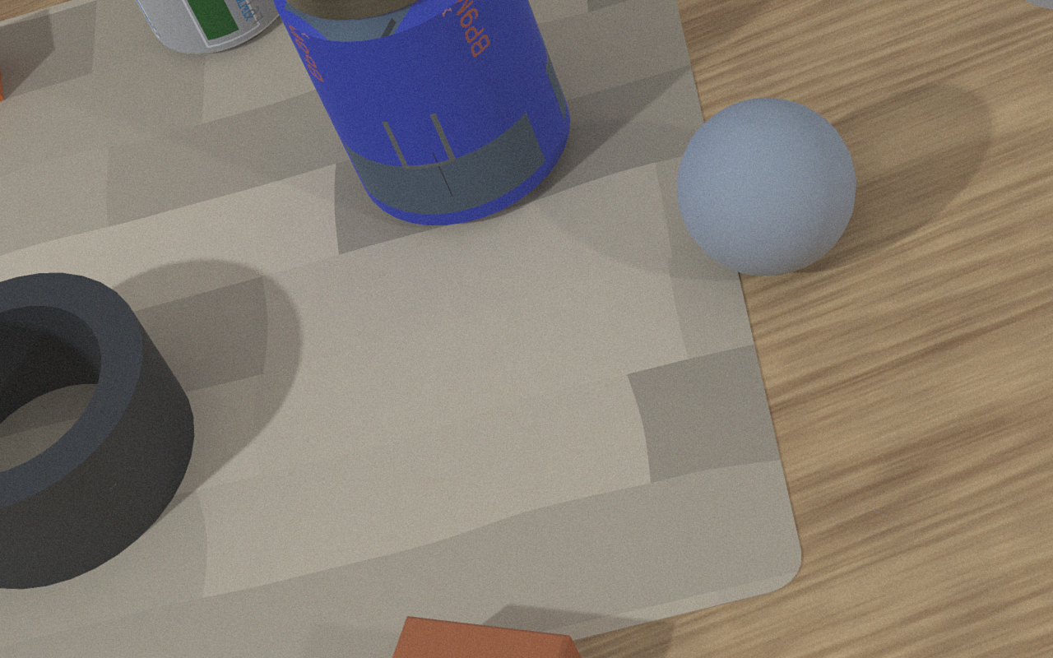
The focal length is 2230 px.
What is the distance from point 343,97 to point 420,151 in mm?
35

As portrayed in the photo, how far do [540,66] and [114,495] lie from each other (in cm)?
22.1

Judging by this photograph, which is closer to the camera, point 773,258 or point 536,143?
point 773,258

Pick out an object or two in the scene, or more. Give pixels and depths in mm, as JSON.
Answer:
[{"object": "ball", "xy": [766, 187], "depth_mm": 746}]

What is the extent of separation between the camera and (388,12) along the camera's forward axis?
76.6cm

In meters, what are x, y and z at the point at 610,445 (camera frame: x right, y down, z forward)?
(0.029, 0.040, 0.765)

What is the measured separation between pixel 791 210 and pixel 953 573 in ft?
0.441

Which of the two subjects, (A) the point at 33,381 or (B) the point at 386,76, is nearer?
(B) the point at 386,76

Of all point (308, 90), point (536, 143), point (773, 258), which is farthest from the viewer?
point (308, 90)

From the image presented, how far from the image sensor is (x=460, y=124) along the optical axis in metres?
0.805

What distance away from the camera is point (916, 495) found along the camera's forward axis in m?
0.720

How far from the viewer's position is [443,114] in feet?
2.624

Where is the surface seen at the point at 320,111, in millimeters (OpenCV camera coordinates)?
(-84, -89, 913)

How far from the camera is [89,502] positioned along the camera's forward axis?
77.3 cm

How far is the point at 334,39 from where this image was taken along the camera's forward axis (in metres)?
0.775

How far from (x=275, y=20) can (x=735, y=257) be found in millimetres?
284

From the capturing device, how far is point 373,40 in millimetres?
771

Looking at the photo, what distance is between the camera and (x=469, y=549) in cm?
75.4
